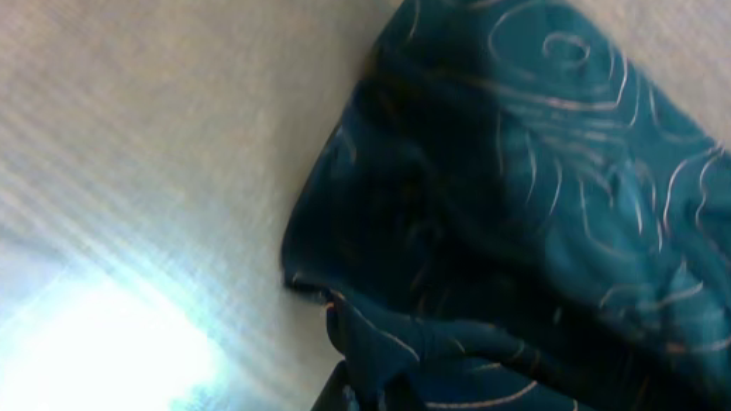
Can you tell if the point at (588, 140) is more than 18cm away from the camera?

Yes.

I'd like the distance from the camera to the point at (520, 199). I need it in cm. Round it.

24cm.

Give me the range from the camera to the point at (599, 241). I need it in cm. Round it.

25cm.

